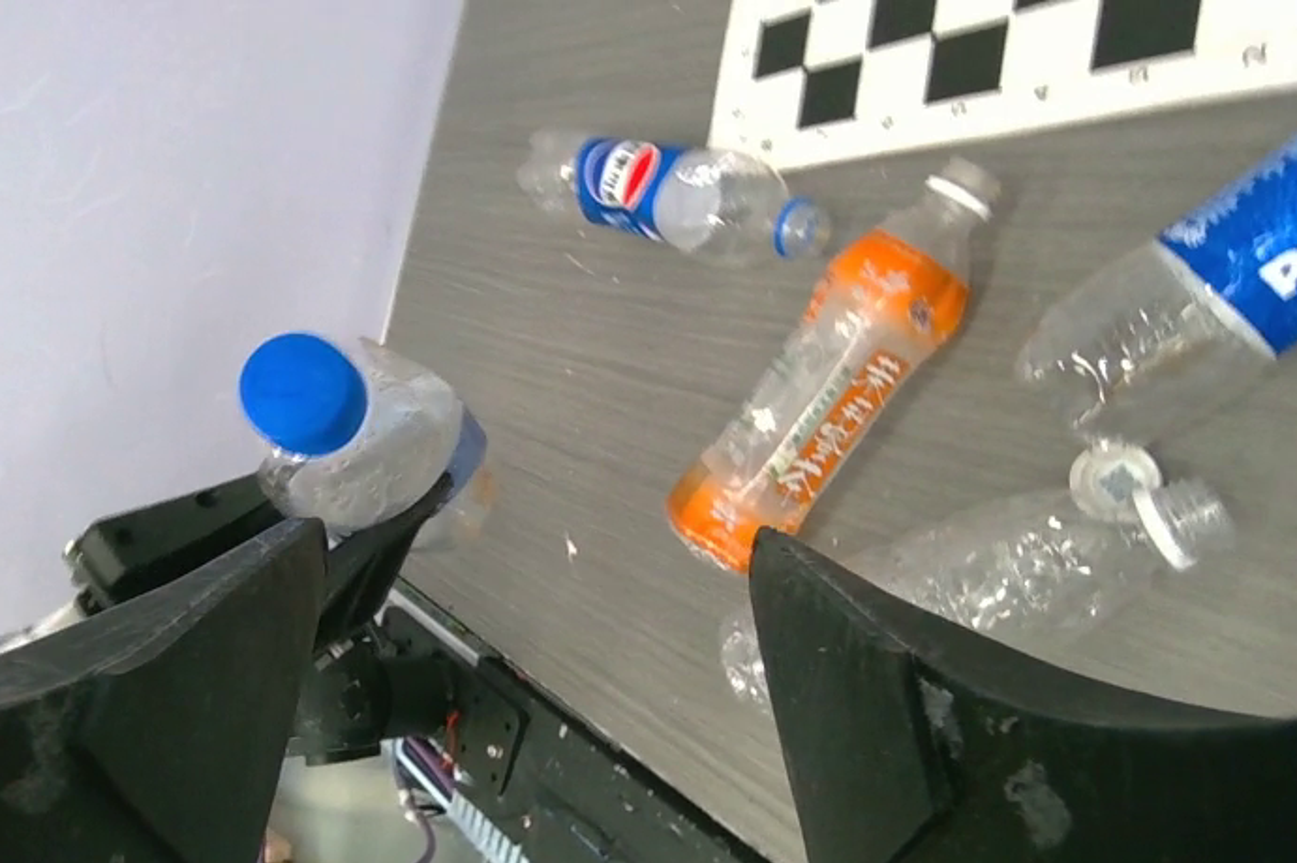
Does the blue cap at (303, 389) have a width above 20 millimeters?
yes
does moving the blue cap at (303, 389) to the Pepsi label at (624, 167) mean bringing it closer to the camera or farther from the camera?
farther
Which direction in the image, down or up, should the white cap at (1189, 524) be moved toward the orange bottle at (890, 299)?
up
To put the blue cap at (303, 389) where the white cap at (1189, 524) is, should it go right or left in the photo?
right
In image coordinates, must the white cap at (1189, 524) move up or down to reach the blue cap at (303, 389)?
up
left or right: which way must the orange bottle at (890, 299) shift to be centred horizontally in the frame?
left
